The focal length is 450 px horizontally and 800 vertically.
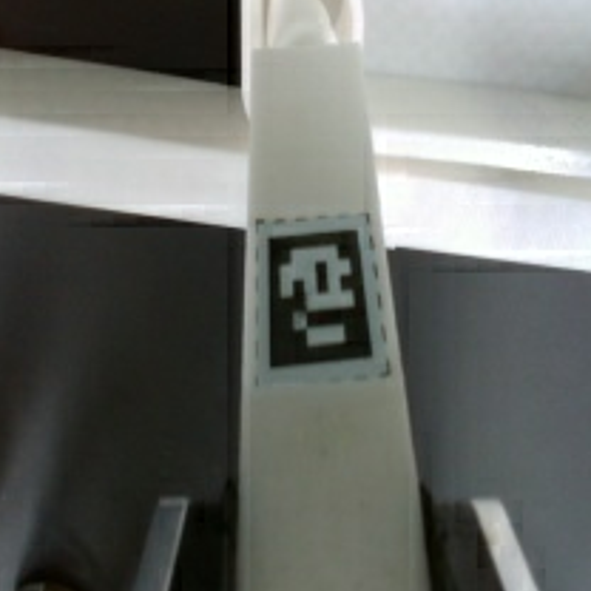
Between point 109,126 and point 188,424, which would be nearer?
point 109,126

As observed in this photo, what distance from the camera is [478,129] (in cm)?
17.8

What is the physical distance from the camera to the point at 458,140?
0.574 feet

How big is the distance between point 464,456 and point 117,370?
216 millimetres

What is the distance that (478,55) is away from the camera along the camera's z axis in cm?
18.9

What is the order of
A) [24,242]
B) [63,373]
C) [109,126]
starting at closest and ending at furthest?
[109,126] → [24,242] → [63,373]

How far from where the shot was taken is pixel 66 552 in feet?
1.09

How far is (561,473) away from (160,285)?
0.26 meters

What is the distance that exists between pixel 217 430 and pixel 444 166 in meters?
0.17

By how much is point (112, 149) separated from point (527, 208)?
0.16 metres

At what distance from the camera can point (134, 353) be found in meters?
0.26

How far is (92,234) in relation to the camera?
0.23m

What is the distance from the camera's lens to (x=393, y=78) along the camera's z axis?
0.19 metres

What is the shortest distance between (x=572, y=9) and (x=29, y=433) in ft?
1.04

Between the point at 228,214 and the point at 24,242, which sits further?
the point at 24,242

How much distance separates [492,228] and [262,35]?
10.4 cm

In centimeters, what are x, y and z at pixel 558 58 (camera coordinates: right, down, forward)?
(11.1, -5.6, 18.8)

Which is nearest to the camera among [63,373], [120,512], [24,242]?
[24,242]

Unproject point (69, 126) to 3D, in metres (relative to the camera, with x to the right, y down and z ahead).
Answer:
(-0.084, -0.036, 0.169)

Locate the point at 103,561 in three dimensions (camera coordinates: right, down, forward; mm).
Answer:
(-143, 111, 337)

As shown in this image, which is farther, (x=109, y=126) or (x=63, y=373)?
(x=63, y=373)

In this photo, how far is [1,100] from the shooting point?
17.0 centimetres

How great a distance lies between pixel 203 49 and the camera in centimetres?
19.0
